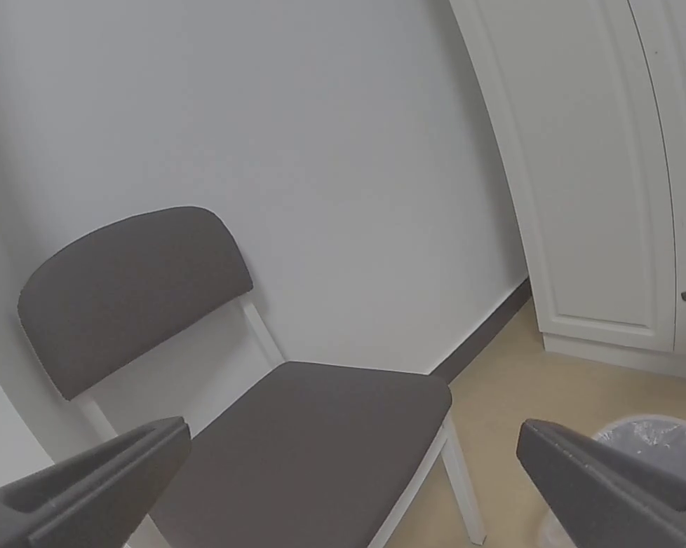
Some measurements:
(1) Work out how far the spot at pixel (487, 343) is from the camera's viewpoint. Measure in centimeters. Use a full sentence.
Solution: The estimated depth of the spot at pixel (487, 343) from the camera is 120.5 cm.
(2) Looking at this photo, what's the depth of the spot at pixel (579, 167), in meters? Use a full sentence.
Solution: The camera is separated from the spot at pixel (579, 167) by 0.707 m.
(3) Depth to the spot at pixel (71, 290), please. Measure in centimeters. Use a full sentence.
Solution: The z-distance from the camera to the spot at pixel (71, 290) is 44.9 cm.
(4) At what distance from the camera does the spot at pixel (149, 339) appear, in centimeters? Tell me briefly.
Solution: The depth of the spot at pixel (149, 339) is 52.7 cm.
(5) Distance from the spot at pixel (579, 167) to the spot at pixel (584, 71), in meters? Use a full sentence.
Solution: The 3D distance between the spot at pixel (584, 71) and the spot at pixel (579, 167) comes to 0.213 m.
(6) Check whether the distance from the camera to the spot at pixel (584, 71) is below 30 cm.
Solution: no
